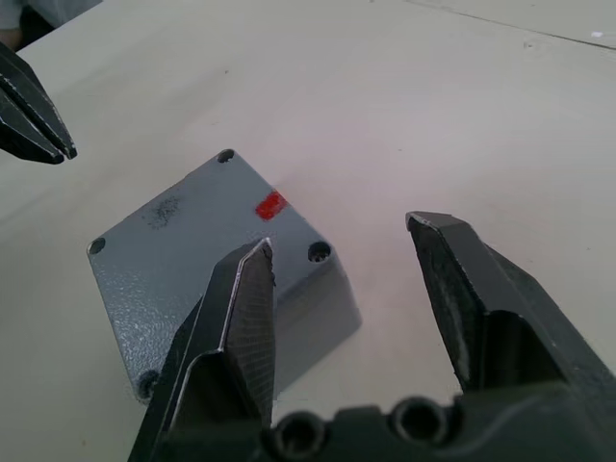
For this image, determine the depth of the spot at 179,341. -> 2.6 in from the camera.
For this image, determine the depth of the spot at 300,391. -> 5.3 in from the camera.
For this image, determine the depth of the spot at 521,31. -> 9.6 in from the camera.
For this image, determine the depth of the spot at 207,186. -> 5.7 in from the camera.
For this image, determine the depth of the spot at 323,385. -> 5.3 in from the camera.
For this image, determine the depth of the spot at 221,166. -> 5.9 in from the camera.
